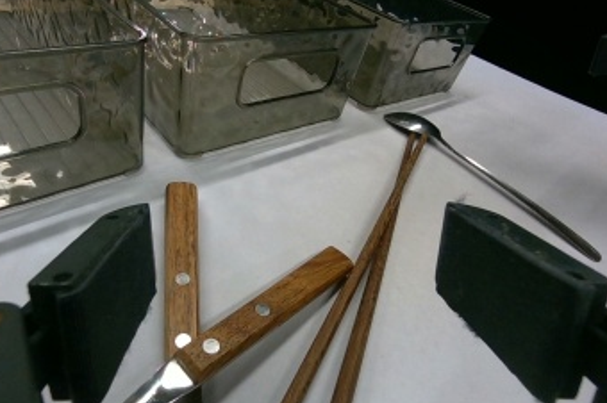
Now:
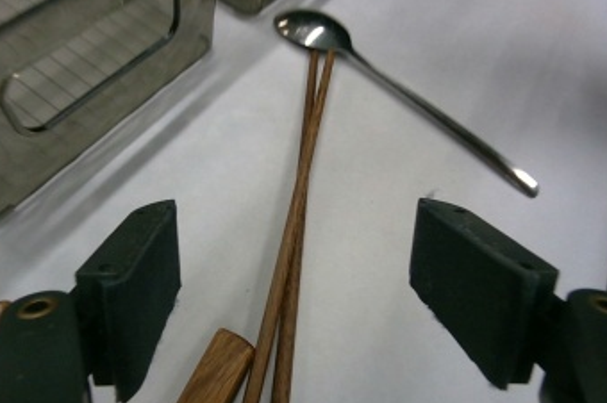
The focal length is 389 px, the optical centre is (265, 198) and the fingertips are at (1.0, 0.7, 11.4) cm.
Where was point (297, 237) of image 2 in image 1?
[391, 221]
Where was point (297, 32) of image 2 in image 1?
[400, 123]
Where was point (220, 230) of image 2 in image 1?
[333, 204]
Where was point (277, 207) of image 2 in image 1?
[377, 203]
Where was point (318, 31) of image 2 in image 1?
[416, 125]
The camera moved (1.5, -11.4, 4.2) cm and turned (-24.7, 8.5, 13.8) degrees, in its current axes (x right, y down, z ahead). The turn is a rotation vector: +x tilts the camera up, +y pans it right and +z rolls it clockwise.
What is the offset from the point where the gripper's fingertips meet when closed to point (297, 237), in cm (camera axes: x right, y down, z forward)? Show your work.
In image 1: (391, 221)
Lens distortion: small
With the camera's turn undone = (391, 221) rotated by (24.7, -8.5, -13.8) degrees = (318, 24)
Disparity in y = 24 - 237 = -213 px
Pixels from centre = 24 - 198 = -174 px
Depth = (focal length * move down - pixels from centre * move ahead) / disparity = (389 * (-11.4) - (-174) * 4.2) / (-213) = (-4434.6 - (-730.8)) / (-213) = -3703.8 / (-213) = 17.4 cm
Right of the camera = (x - centre x) * depth / focal length = (297 - 265) * 17.4 / 389 = 1.4 cm
Down from the camera = (y - centre y) * depth / focal length = (237 - 198) * 17.4 / 389 = 1.7 cm
From the fingertips = (right, down, depth) - fingertips = (1.4, 1.7, 17.4) - (1.0, 0.7, 11.4) = (0.4, 1.0, 6.0) cm
If I closed now, would that point be between the fingertips? no
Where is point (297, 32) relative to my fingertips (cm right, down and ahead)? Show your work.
In image 1: (400, 123)
Lens distortion: small
With the camera's turn undone = (400, 123) rotated by (24.7, -8.5, -13.8) degrees = (312, -103)
Disparity in y = -103 - 32 = -135 px
Pixels from centre = -103 - 198 = -301 px
Depth = (focal length * move down - pixels from centre * move ahead) / disparity = (389 * (-11.4) - (-301) * 4.2) / (-135) = (-4434.6 - (-1264.2)) / (-135) = -3170.4 / (-135) = 23.5 cm
Right of the camera = (x - centre x) * depth / focal length = (297 - 265) * 23.5 / 389 = 1.9 cm
Down from the camera = (y - centre y) * depth / focal length = (32 - 198) * 23.5 / 389 = -10.0 cm
From the fingertips = (right, down, depth) - fingertips = (1.9, -10.0, 23.5) - (1.0, 0.7, 11.4) = (0.9, -10.7, 12.1) cm
If I closed now, would that point be between the fingertips? no
